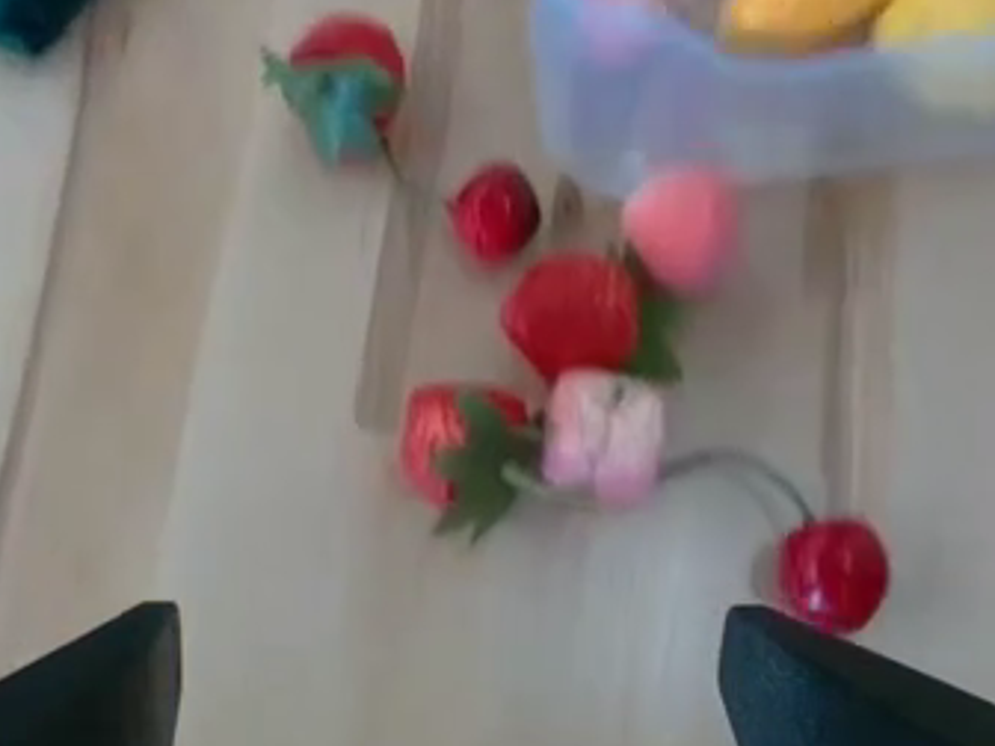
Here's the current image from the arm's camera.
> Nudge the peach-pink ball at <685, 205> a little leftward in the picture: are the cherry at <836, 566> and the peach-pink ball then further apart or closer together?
further apart
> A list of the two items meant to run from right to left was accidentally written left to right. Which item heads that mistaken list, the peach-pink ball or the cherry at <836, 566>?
the peach-pink ball
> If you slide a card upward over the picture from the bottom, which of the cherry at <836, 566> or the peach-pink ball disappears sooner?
the cherry
